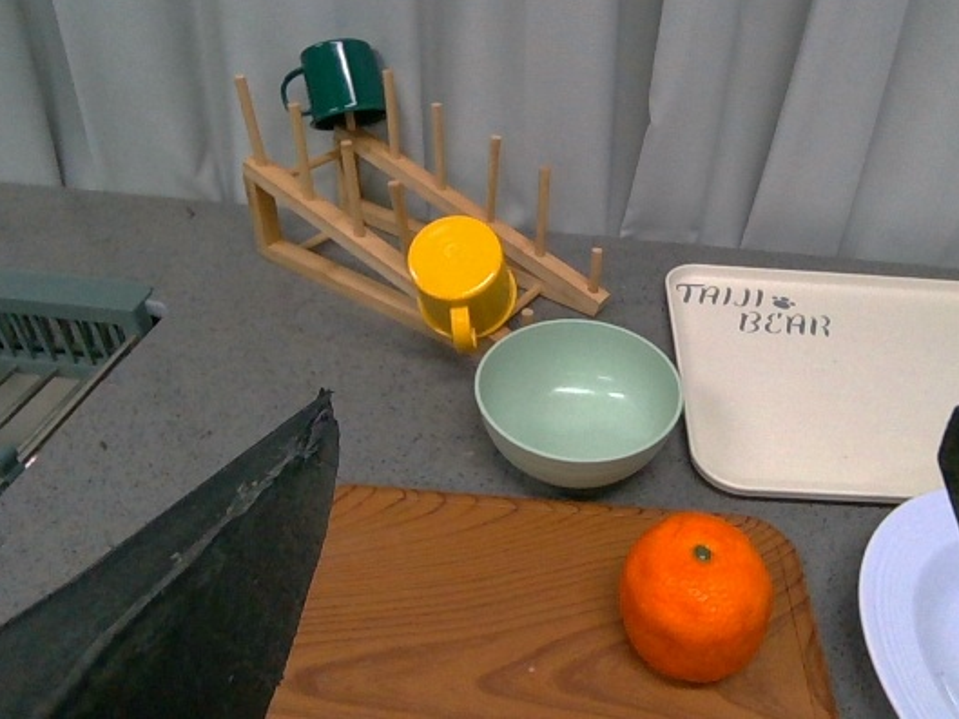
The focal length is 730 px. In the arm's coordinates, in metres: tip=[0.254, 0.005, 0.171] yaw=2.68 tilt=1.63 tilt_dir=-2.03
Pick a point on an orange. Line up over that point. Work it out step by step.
Orange: at (695, 582)
Going straight down, the gripper lands: below the picture
Error right in the picture ≈ 0.055 m
Error up in the picture ≈ 0.155 m
Picture right, in the arm's axes = (cos(yaw), sin(yaw)) = (cos(2.68), sin(2.68)) = (-0.895, 0.445)
Picture up, in the arm's axes = (-sin(yaw), cos(yaw)) = (-0.445, -0.895)
Move = error right * picture right + error up * picture up = 0.055 * (-0.895, 0.445) + 0.155 * (-0.445, -0.895) = (-0.118, -0.114) m
Goal = tip + move = (0.254, 0.005) + (-0.118, -0.114) = (0.136, -0.109) m
Length of the move = sqrt((-0.118)^2 + (-0.114)^2) = 0.164 m
Already lined up (within 0.02 m)? 0.164 >= 0.02, so no
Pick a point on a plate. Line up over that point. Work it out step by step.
Plate: at (939, 669)
Going straight down, the gripper lands: below the picture
Error right in the picture ≈ 0.190 m
Error up in the picture ≈ 0.159 m
Picture right, in the arm's axes = (cos(yaw), sin(yaw)) = (cos(2.68), sin(2.68)) = (-0.895, 0.445)
Picture up, in the arm's axes = (-sin(yaw), cos(yaw)) = (-0.445, -0.895)
Move = error right * picture right + error up * picture up = 0.190 * (-0.895, 0.445) + 0.159 * (-0.445, -0.895) = (-0.241, -0.058) m
Goal = tip + move = (0.254, 0.005) + (-0.241, -0.058) = (0.013, -0.053) m
Length of the move = sqrt((-0.241)^2 + (-0.058)^2) = 0.248 m
Already lined up (within 0.02 m)? 0.248 >= 0.02, so no
